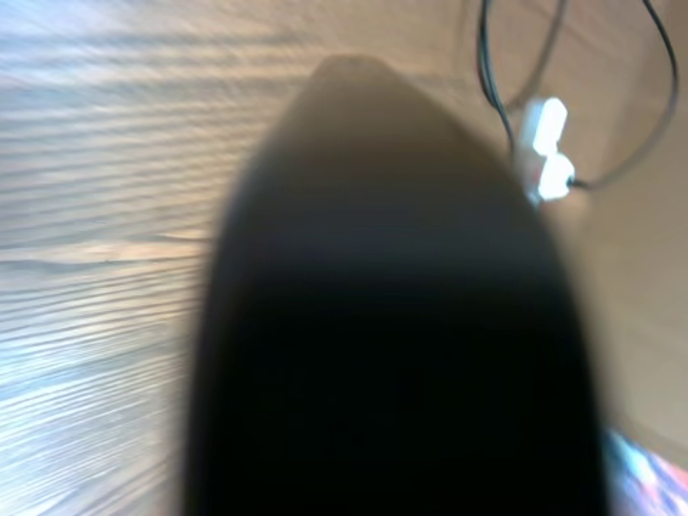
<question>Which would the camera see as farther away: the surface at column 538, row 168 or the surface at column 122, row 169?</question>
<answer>The surface at column 538, row 168 is more distant.</answer>
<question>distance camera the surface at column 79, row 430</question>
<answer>Estimated at 276 millimetres.</answer>
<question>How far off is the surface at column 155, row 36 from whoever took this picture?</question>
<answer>Depth: 223 millimetres.</answer>
